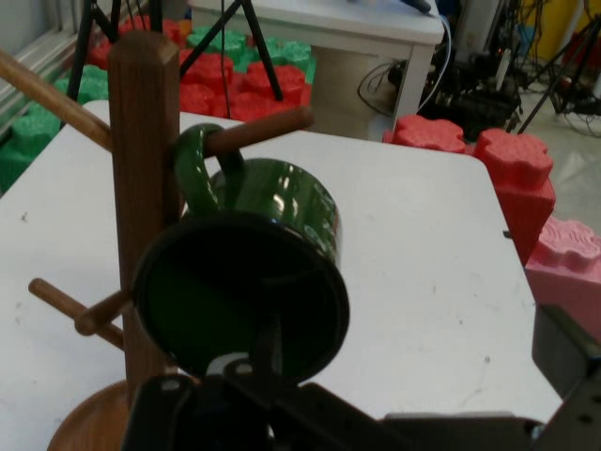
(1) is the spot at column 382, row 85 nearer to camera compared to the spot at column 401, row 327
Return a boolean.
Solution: False
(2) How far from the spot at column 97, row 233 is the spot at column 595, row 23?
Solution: It comes to 2249 millimetres.
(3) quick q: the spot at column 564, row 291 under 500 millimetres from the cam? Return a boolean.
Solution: False
